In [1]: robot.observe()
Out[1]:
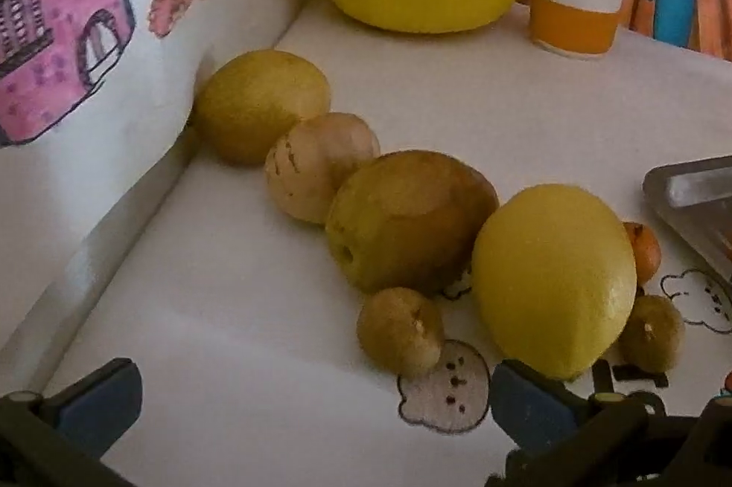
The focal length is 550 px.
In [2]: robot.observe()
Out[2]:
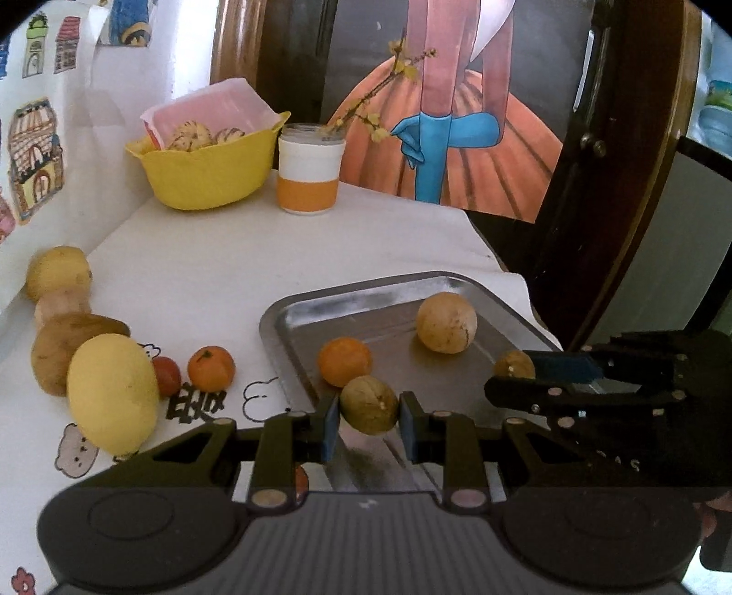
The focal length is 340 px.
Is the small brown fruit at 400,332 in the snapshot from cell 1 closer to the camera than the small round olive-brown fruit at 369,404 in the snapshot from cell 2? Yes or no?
no

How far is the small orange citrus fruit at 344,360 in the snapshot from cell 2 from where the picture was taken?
19.6 centimeters

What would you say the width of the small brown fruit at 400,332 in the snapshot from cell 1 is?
2.9 centimeters

